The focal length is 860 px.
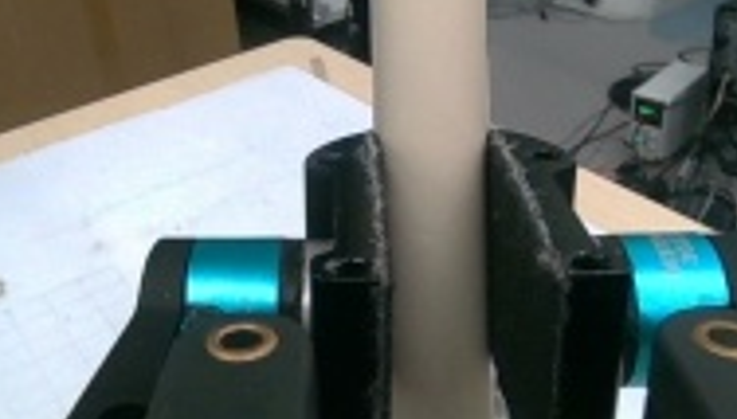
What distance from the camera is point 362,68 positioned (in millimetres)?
829

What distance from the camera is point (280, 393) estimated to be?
62mm

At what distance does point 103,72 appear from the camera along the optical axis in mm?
2187

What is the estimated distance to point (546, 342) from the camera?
0.265 ft

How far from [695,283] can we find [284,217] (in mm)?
523

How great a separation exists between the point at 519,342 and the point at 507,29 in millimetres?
2566

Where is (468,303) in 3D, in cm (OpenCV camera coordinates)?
(1.3, 1.2, 10.9)

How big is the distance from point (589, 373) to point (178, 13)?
2.275 meters

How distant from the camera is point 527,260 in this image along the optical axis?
0.088 meters

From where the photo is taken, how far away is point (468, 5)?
0.097 m

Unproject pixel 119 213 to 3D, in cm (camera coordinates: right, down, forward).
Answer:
(-18.1, 0.3, 61.6)

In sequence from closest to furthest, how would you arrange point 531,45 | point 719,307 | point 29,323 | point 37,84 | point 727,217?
point 719,307, point 29,323, point 727,217, point 37,84, point 531,45

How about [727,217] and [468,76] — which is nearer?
[468,76]

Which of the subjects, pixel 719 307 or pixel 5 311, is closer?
pixel 719 307

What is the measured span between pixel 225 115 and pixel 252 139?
0.187ft

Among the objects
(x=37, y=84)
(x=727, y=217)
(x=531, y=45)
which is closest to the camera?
(x=727, y=217)

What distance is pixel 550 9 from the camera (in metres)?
2.674

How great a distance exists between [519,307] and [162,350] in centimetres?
3.7

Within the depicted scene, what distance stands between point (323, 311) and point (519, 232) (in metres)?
0.025

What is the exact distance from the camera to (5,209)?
63.6cm

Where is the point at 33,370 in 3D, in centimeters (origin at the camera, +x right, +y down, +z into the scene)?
(-19.0, 9.1, 48.2)

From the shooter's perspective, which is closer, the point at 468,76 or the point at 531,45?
the point at 468,76

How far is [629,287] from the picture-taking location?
77 millimetres
